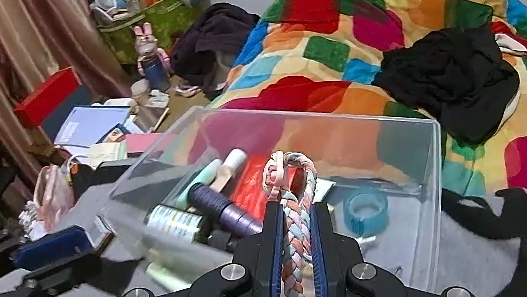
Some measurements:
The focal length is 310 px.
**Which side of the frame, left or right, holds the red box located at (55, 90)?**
Left

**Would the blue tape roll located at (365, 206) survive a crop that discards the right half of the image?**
No

